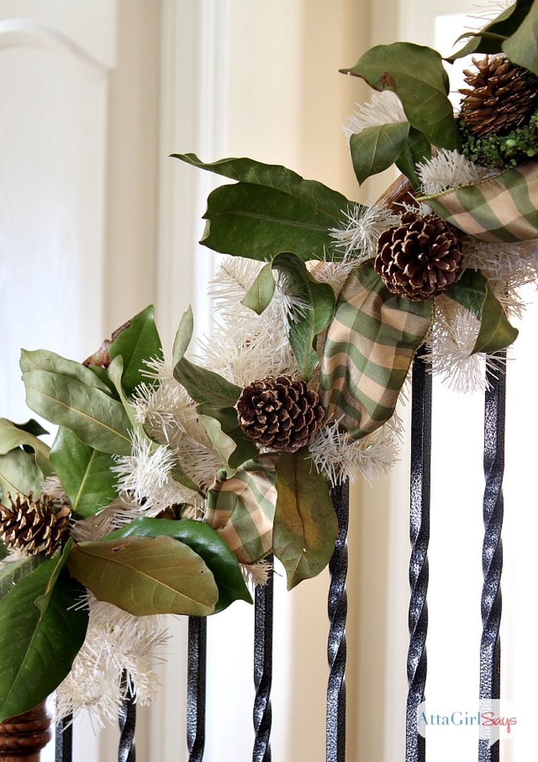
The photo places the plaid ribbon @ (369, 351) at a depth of 85.1 centimeters.
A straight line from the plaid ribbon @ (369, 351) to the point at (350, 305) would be 3.7 centimeters long.
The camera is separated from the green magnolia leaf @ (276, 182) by 85.1 centimeters.
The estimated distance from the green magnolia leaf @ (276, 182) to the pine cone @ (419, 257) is 12.1 centimeters.
